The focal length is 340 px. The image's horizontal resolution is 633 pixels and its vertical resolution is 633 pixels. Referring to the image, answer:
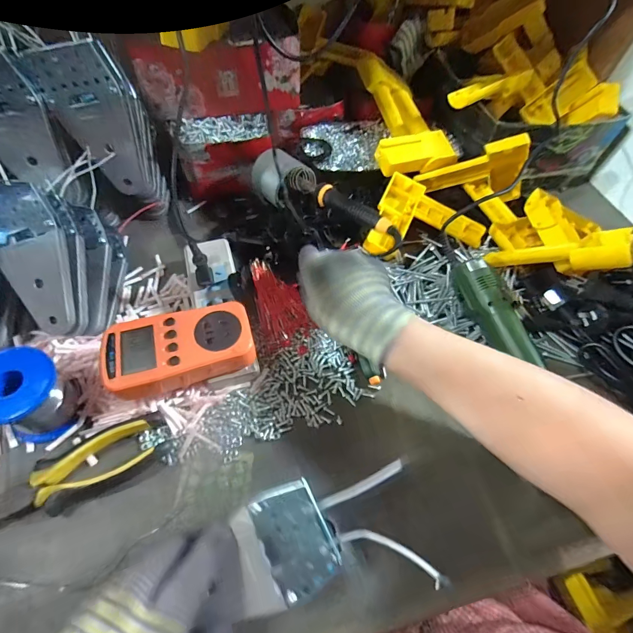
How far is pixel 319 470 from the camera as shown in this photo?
31.5cm

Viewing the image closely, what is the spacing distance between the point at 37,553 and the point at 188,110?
490mm

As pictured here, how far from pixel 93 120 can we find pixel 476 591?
544mm

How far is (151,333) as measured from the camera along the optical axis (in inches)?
11.98

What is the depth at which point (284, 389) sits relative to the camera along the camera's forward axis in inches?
13.73

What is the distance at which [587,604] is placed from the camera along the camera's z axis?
65.2cm

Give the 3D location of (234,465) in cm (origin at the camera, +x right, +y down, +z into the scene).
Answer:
(-7.4, 13.4, 30.9)

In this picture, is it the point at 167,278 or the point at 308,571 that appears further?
the point at 167,278

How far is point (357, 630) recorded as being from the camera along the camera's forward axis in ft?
0.850

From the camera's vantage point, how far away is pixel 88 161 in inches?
13.82

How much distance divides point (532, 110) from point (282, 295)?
19.31 inches

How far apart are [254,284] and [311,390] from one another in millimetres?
128

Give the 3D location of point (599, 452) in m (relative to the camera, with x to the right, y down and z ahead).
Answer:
(0.192, 0.092, 0.232)

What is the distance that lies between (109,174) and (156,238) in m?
0.090

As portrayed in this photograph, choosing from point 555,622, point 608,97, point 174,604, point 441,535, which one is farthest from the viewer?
point 608,97

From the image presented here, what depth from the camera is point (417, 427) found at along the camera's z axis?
341mm

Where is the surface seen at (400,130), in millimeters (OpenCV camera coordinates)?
(121, -268, 496)

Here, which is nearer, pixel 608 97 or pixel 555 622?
pixel 555 622

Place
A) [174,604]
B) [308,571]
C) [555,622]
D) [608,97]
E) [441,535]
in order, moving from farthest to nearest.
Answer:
[608,97], [555,622], [441,535], [308,571], [174,604]

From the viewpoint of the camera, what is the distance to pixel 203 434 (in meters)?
0.317

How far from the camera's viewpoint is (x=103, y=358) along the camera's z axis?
11.35 inches

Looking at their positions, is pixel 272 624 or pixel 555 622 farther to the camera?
pixel 555 622

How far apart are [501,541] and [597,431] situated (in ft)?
0.425
